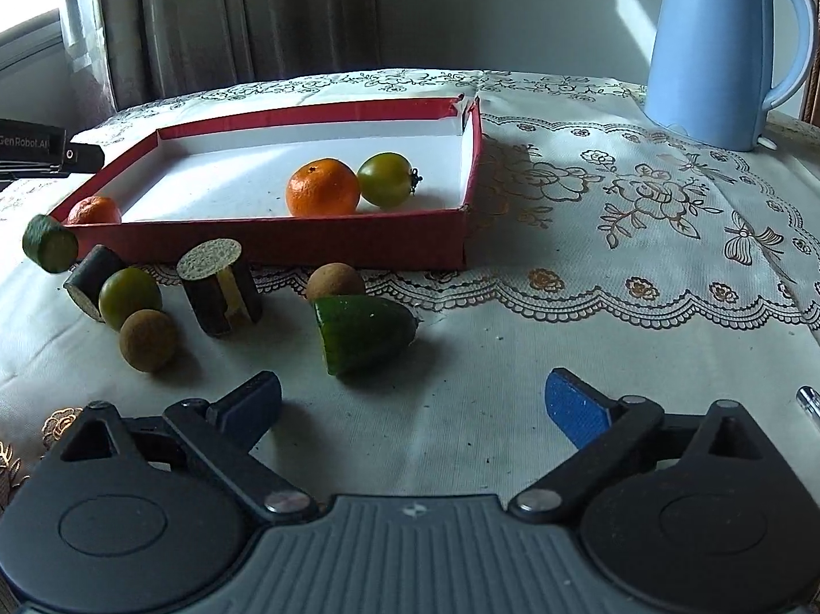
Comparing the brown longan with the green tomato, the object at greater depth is the green tomato.
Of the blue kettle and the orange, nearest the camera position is the orange.
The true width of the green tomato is 35mm.
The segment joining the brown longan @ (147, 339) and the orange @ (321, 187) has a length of 122mm.
